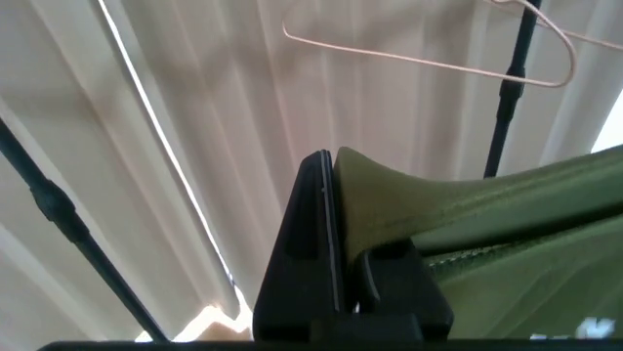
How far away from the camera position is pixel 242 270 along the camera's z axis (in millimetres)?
976

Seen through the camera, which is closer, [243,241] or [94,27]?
[94,27]

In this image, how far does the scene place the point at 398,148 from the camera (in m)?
0.897

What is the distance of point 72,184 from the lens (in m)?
0.680

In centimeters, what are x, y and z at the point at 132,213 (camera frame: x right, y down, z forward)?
(-44.5, 9.4, 78.0)

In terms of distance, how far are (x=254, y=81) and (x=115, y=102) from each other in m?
0.277

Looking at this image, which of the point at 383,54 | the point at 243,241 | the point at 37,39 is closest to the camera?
the point at 37,39

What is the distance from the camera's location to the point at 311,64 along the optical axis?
0.696m

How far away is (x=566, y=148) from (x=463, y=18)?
0.718m

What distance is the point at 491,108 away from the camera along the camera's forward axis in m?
0.918

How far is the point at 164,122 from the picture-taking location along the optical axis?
66.6cm

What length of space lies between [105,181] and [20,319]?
0.536 m

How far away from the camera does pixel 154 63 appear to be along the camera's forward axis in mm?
600

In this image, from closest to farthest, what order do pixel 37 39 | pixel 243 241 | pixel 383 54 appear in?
pixel 37 39 < pixel 383 54 < pixel 243 241

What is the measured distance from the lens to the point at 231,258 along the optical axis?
0.936 meters

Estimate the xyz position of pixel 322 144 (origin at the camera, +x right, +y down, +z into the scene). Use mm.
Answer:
(27, -81, 818)

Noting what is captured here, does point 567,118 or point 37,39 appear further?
point 567,118

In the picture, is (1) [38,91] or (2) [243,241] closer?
(1) [38,91]

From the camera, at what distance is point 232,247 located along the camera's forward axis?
0.918 meters

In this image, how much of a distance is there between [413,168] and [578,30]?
0.561m

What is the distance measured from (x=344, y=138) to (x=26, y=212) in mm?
759

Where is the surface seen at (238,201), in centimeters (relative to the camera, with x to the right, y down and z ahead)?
(-19.5, 7.0, 84.7)

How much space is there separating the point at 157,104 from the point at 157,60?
8.8 cm
